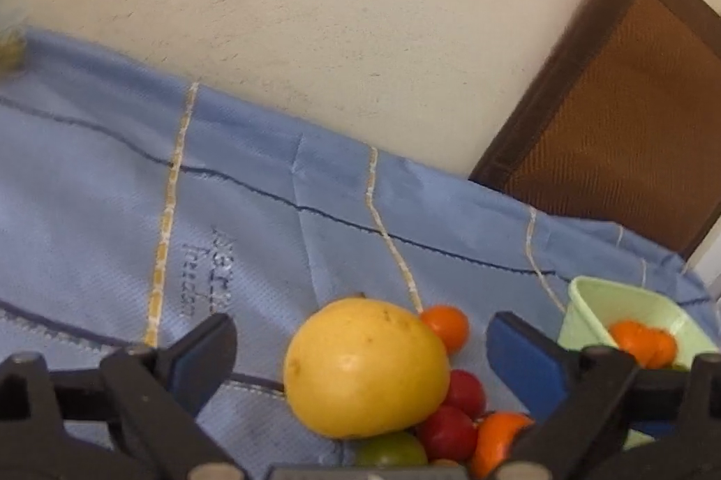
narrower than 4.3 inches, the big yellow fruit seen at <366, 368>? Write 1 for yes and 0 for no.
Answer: 1
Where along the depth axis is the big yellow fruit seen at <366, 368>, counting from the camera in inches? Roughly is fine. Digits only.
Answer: 7
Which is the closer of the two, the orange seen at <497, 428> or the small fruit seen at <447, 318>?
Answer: orange
